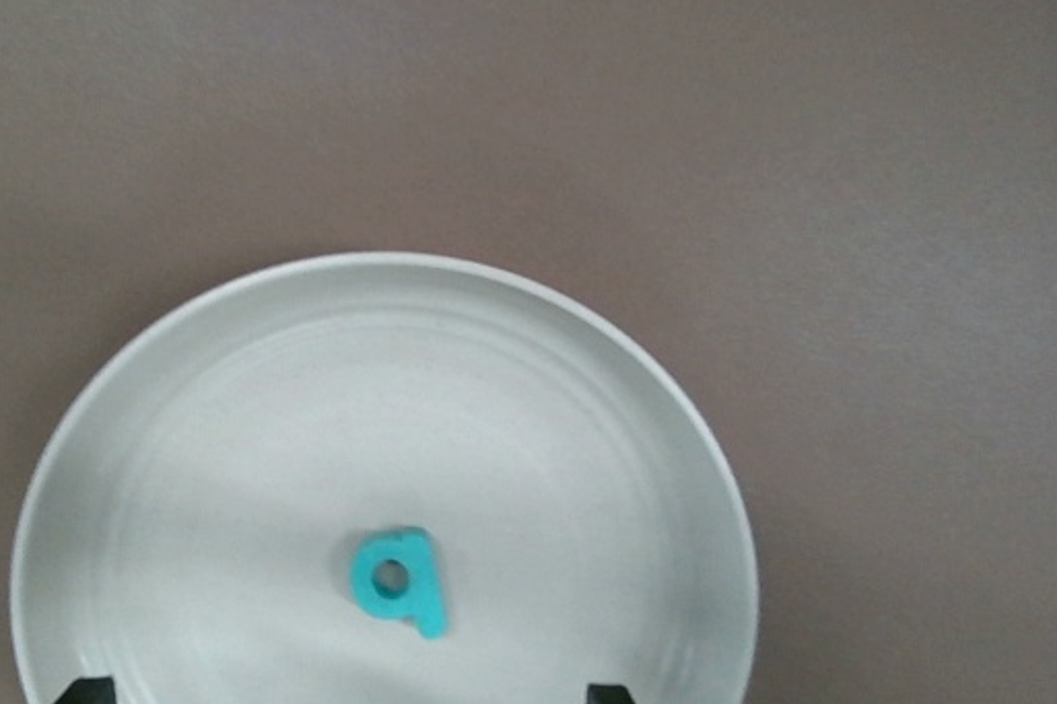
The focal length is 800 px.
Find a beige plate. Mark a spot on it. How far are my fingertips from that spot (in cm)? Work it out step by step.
Where the fingertips would meet: at (358, 703), depth ≈ 16.4 cm
Beige plate: at (219, 451), depth ≈ 22.1 cm
Ahead = object depth − fingertip depth = 22.1 − 16.4 = 5.7 cm
Right of the fingertips ≈ -4.2 cm
Down from the fingertips ≈ -4.9 cm
Straight-line distance = √(ahead² + right² + down²) = √(5.7² + (-4.2)² + (-4.9)²) = 8.6 cm
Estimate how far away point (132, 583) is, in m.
0.23
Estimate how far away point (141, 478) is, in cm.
22.0
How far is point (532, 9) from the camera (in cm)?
20.5
